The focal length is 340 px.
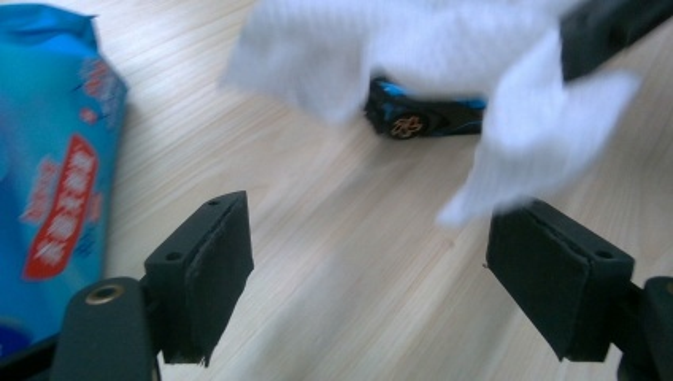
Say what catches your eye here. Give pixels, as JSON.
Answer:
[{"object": "wipe", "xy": [546, 134]}]

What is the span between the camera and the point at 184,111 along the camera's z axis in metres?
0.20

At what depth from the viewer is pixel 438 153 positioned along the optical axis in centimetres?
19.3

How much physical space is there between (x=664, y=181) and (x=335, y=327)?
20.2cm

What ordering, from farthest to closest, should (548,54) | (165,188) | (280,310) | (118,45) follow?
(118,45), (165,188), (280,310), (548,54)

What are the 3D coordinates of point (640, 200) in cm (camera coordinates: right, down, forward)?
(16.5, 0.6, 18.4)

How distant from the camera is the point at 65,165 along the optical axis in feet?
0.44

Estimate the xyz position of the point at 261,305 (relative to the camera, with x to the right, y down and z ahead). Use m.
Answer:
(-0.031, 0.048, 0.143)

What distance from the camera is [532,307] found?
0.08 meters

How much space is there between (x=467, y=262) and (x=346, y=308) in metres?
0.06

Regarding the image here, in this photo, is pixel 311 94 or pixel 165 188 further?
pixel 165 188

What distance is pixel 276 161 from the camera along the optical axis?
0.599 feet

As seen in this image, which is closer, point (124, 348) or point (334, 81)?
point (124, 348)

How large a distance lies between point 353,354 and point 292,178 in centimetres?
8.7

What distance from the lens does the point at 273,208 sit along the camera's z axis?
0.549ft

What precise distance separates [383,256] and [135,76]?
0.599 feet

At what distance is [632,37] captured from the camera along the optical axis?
0.339 ft

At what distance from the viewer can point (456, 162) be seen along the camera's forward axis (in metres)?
0.19
